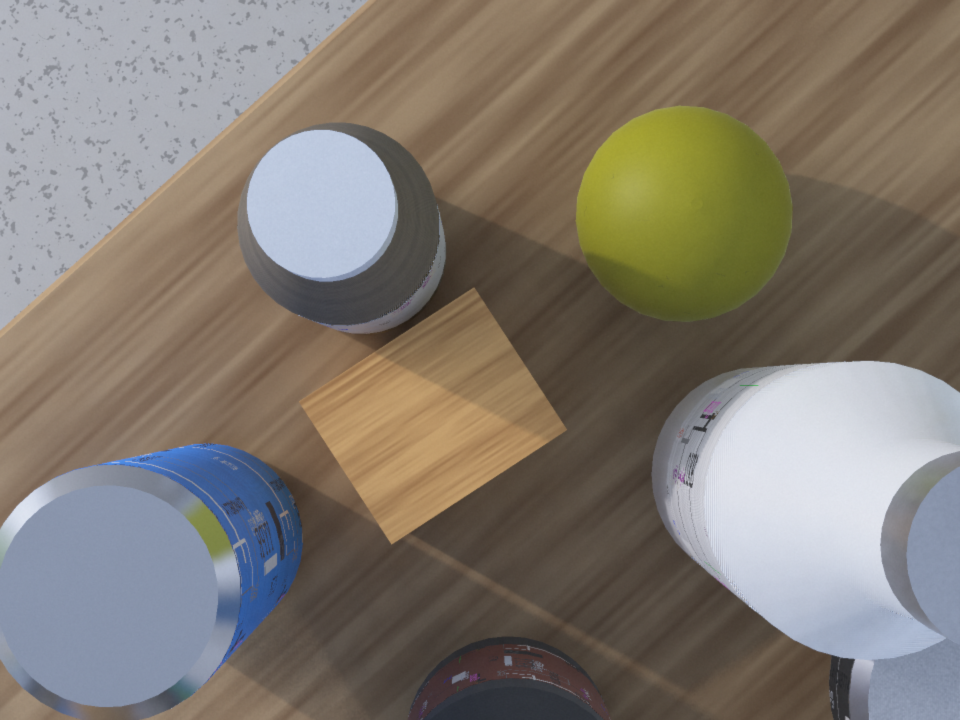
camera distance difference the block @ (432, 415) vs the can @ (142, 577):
8.5 cm
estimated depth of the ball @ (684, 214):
43.4 cm
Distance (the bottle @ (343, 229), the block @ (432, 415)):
9.7 cm
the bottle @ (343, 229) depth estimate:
35.4 cm
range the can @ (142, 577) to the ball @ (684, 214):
16.4 cm
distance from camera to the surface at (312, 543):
48.9 cm
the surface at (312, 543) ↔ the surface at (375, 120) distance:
12.0 cm
